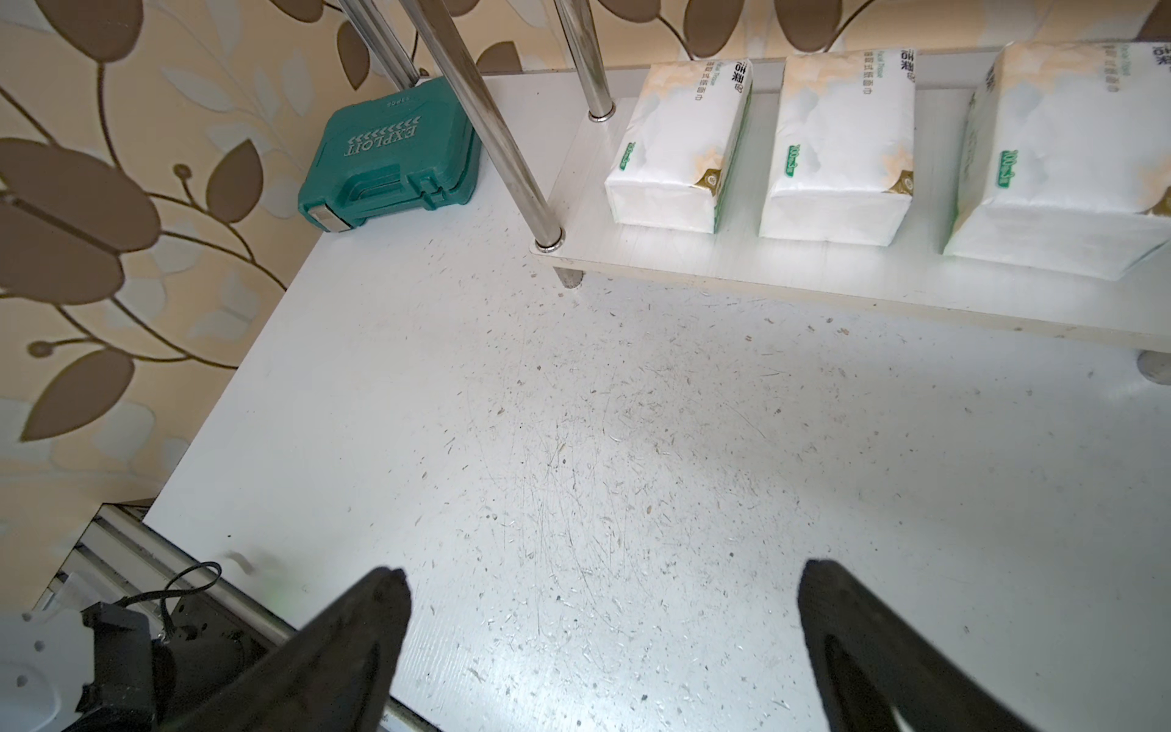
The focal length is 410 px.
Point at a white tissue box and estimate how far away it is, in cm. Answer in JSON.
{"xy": [673, 161], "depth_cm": 31.9}
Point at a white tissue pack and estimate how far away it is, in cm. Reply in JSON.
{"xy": [1063, 202], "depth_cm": 22.8}
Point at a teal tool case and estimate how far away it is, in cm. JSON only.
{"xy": [396, 158], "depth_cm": 52.9}
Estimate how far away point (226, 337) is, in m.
0.597
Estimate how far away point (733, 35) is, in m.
0.490
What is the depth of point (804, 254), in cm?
31.9
